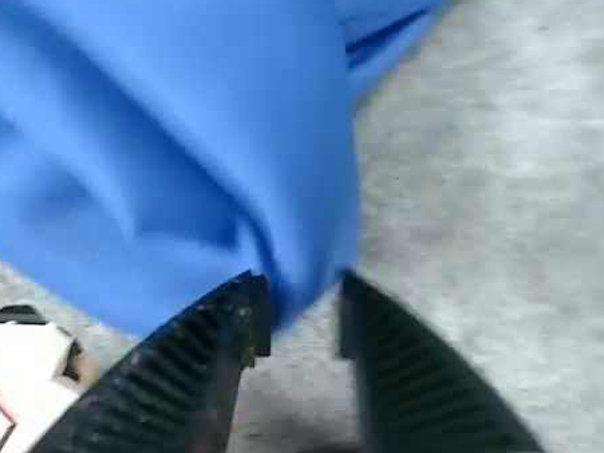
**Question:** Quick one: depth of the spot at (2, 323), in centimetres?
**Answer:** 20.4 centimetres or so.

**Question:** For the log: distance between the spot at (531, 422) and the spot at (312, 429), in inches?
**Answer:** Best guess: 3.0 inches.

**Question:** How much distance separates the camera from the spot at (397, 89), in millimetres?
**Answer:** The spot at (397, 89) sits about 146 millimetres away.

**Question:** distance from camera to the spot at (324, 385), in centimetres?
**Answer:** Somewhere near 21.1 centimetres.

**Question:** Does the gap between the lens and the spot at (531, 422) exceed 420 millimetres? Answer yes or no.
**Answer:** No.

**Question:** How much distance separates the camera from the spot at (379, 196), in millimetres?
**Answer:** About 164 millimetres from the camera.

